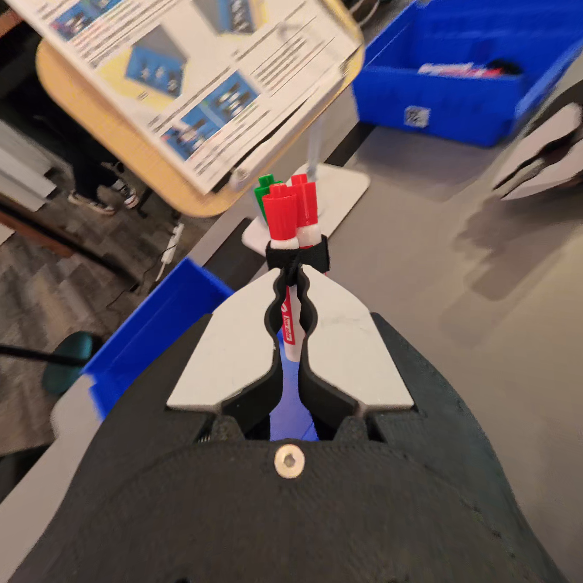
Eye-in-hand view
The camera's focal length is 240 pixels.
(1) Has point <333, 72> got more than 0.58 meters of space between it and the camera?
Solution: No.
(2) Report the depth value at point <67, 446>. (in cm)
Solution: 41.4 centimeters.
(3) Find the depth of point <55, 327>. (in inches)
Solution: 69.5 inches.
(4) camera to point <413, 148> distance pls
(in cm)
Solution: 44.8 centimeters.
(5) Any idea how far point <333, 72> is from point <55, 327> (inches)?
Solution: 92.2 inches.
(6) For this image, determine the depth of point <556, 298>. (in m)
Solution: 0.282 meters.
